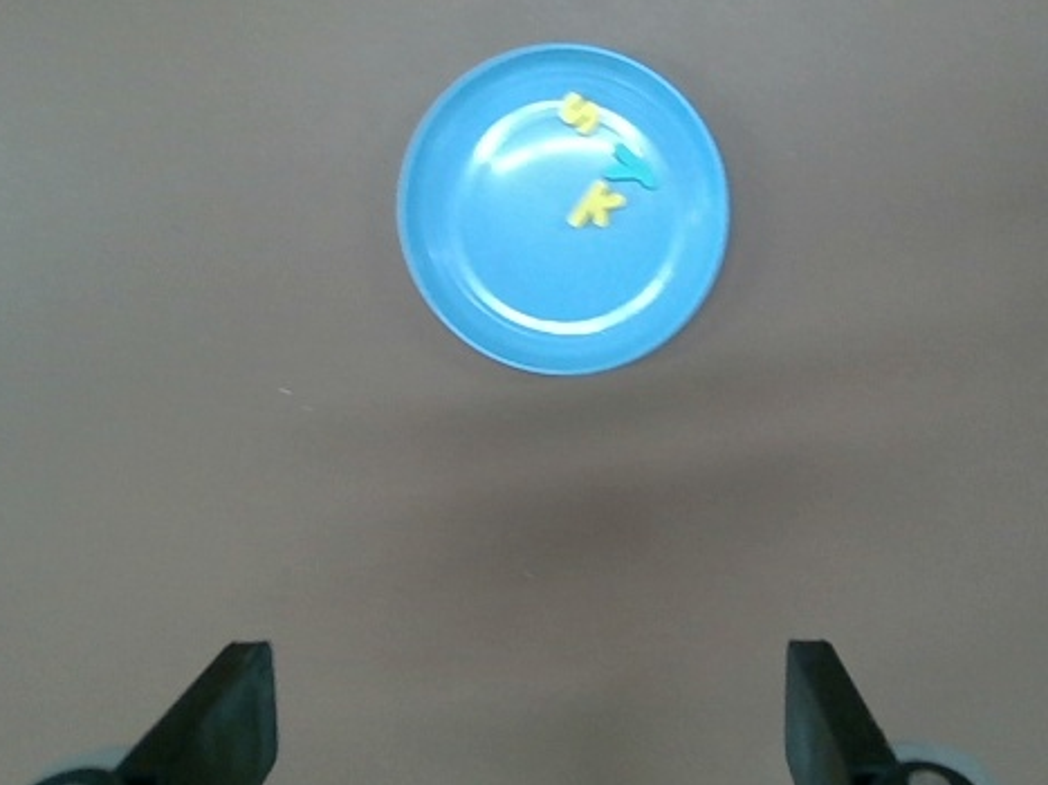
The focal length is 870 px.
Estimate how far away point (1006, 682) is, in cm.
58.2
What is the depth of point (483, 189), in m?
0.536
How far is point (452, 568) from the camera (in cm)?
58.2
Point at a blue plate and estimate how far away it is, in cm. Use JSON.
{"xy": [564, 211], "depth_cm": 53.7}
